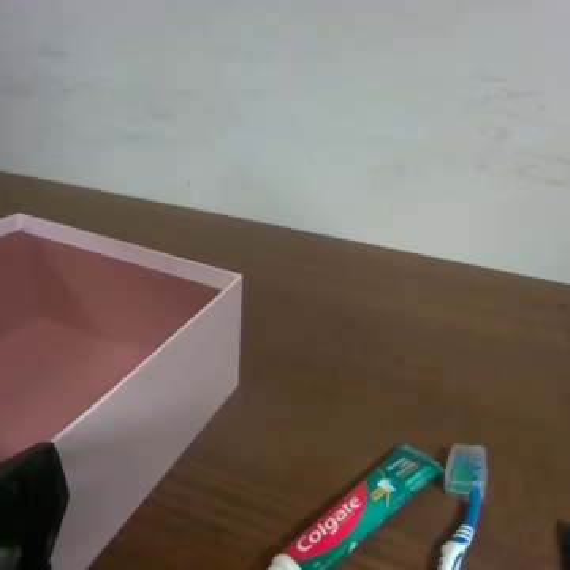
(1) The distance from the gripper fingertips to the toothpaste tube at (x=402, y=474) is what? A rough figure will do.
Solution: ~23 cm
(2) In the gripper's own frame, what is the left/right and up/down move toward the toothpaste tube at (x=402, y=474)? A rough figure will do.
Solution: right: 5 cm, down: 16 cm
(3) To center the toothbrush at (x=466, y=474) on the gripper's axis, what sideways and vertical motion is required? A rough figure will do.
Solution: right: 9 cm, down: 16 cm
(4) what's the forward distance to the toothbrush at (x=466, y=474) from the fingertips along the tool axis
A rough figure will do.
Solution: ~16 cm
